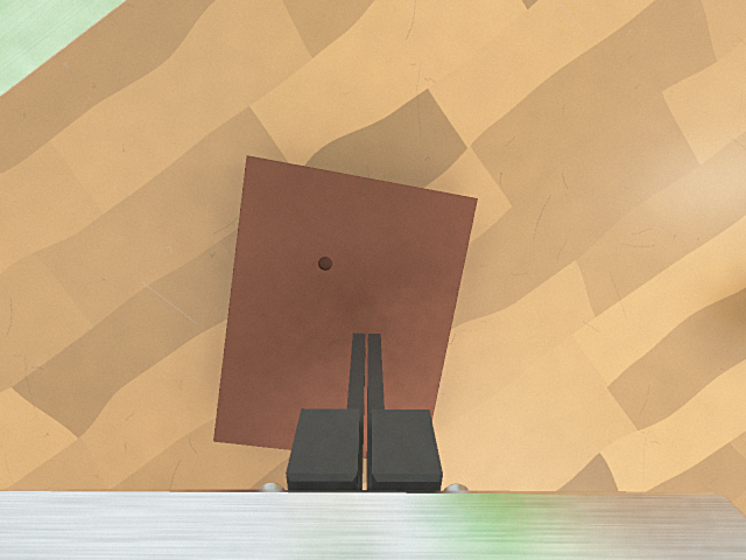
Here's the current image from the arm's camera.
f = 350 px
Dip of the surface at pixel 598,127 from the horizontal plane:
0 deg
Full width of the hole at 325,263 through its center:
0.6 cm
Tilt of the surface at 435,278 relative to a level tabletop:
0 deg
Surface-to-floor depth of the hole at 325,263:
0.6 cm
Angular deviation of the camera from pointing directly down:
9 deg
